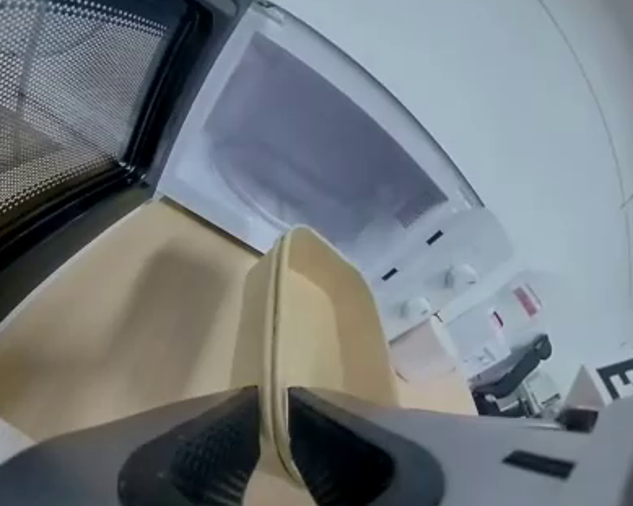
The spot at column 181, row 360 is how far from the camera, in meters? 0.176 m
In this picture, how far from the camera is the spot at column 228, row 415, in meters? 0.078 m
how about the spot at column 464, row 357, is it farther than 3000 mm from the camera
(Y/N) N
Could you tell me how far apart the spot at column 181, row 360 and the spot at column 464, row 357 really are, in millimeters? 1718 mm
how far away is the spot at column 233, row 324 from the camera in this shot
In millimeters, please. 241 mm
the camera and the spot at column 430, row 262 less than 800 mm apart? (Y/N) Y
